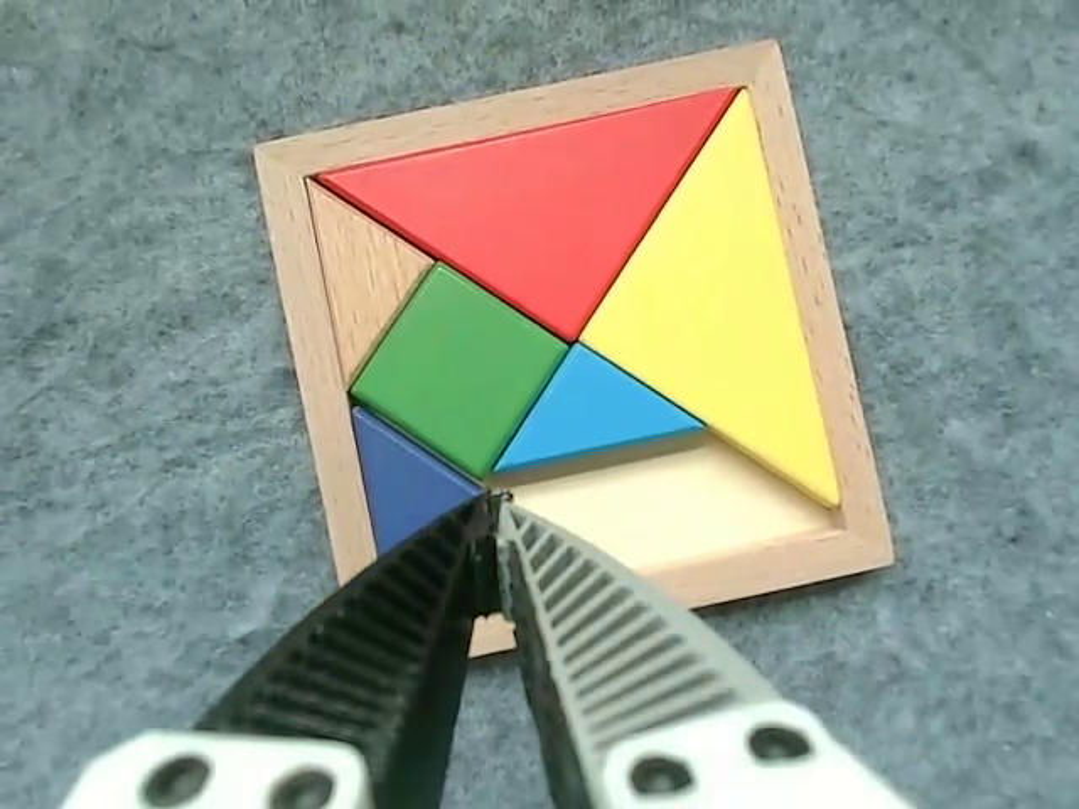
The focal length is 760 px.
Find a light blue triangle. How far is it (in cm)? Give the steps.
Pixel: (590, 413)
Opposite edges: (576, 344), (600, 450)
Size in the image = √((600 - 576)² + (450 - 344)²) = 109 px
Actual size ≈ 2.4 cm
Depth = focal length · actual size / size in the image = 760 · 2.4 / 109 = 16.7 cm
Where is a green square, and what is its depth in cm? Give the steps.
Pixel: (459, 366)
Opposite edges: (391, 326), (525, 414)
Size in the image = √((525 - 391)² + (414 - 326)²) = 160 px
Actual size ≈ 3.6 cm
Depth = focal length · actual size / size in the image = 760 · 3.6 / 160 = 17.1 cm
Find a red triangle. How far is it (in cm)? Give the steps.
Pixel: (540, 194)
Opposite edges: (523, 132), (566, 339)
Size in the image = √((566 - 523)² + (339 - 132)²) = 211 px
Actual size ≈ 4.8 cm
Depth = focal length · actual size / size in the image = 760 · 4.8 / 211 = 17.3 cm
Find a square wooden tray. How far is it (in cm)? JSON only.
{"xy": [297, 336], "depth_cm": 17.0}
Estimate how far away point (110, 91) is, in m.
0.182
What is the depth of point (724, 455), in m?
0.172
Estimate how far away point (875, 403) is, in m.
0.176
